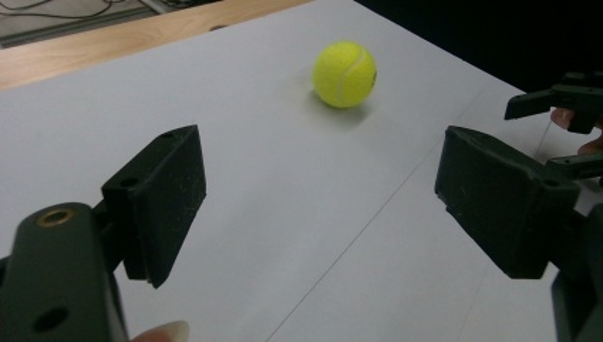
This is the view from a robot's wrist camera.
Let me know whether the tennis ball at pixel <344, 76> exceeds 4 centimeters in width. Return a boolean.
True

